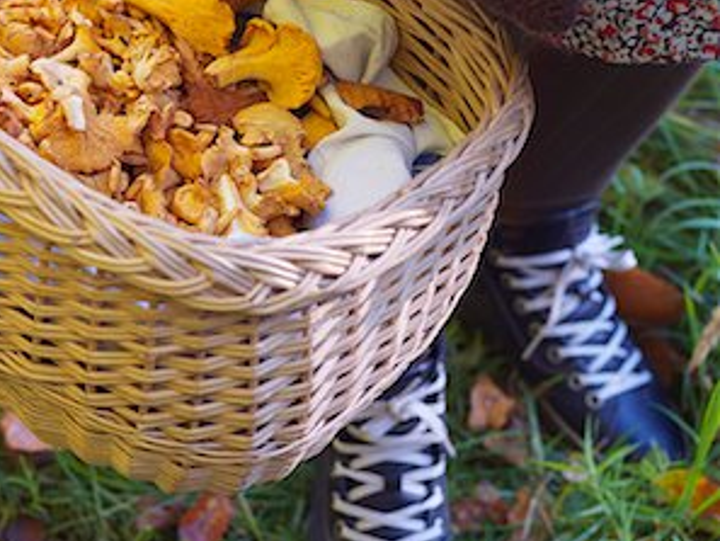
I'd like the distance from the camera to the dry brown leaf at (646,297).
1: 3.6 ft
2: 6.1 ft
2

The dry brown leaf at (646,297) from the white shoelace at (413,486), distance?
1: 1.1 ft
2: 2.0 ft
1

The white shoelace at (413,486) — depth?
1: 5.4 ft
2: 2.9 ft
1

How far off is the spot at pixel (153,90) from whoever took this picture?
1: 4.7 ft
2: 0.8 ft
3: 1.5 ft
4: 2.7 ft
1

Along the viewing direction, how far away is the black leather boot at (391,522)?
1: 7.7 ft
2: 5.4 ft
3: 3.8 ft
2

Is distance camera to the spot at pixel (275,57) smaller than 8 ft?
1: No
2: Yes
2

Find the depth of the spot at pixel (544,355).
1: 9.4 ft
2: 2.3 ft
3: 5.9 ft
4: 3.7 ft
3

